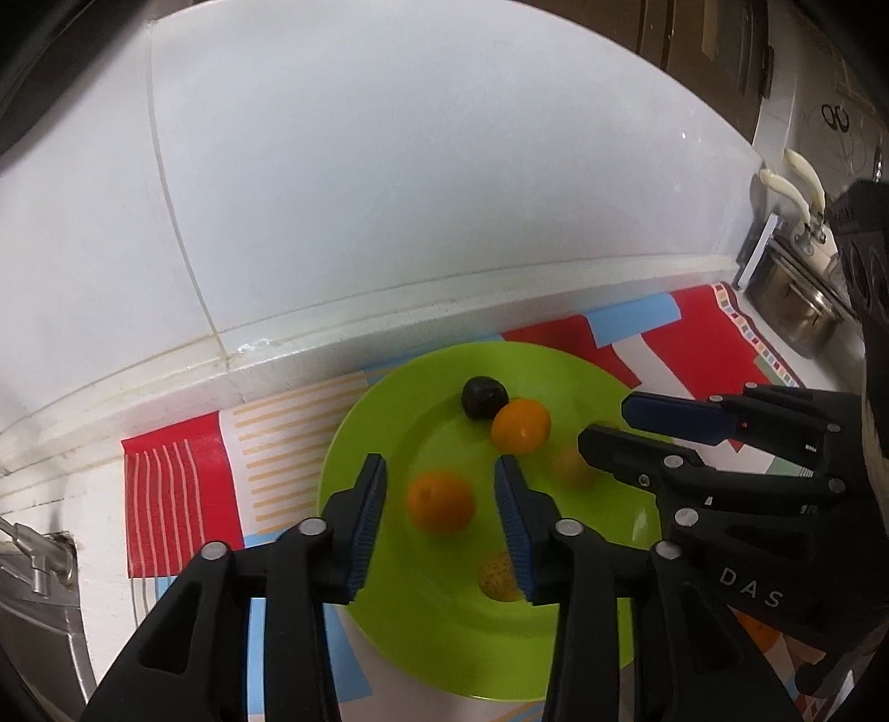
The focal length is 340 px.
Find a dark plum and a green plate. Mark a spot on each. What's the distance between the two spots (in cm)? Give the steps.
Dark plum: pixel (485, 397), depth ≈ 19.6 cm
Green plate: pixel (389, 622), depth ≈ 12.0 cm
Difference across the image ≈ 10.7 cm
Depth difference = 19.6 - 12.0 = 7.6 cm
Straight-line distance = √(difference across the image² + depth difference²) = √(10.7² + 7.6²) = 13.1 cm
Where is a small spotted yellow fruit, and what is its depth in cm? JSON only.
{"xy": [498, 575], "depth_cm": 13.1}
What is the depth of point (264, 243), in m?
0.15
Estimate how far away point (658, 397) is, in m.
0.13
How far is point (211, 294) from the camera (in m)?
0.15
